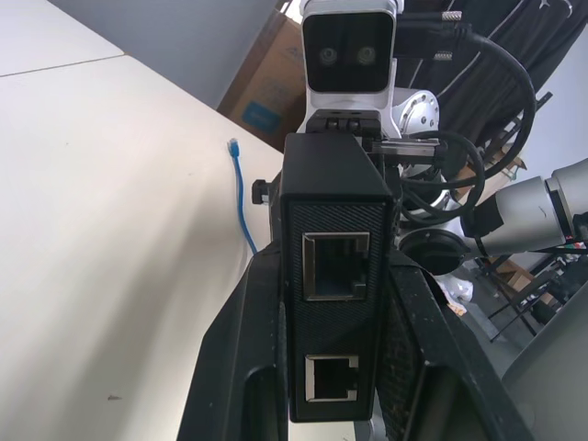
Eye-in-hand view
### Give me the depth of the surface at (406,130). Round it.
32 cm

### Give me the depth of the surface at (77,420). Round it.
18 cm

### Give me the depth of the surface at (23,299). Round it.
20 cm

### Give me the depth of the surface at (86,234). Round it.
26 cm

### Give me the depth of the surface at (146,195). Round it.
34 cm

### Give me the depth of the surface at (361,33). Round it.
16 cm

